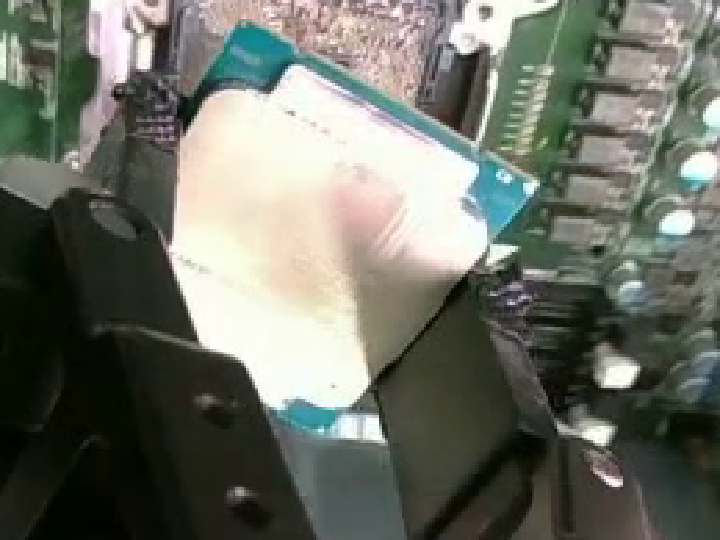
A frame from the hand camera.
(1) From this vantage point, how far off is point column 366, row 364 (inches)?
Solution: 6.3 inches.
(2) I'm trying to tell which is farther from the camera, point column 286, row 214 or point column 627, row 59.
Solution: Point column 627, row 59.
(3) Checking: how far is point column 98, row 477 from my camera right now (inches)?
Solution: 3.3 inches.
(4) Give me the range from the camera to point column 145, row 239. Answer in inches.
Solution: 4.3 inches.
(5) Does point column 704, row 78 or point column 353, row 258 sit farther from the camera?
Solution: Point column 704, row 78.
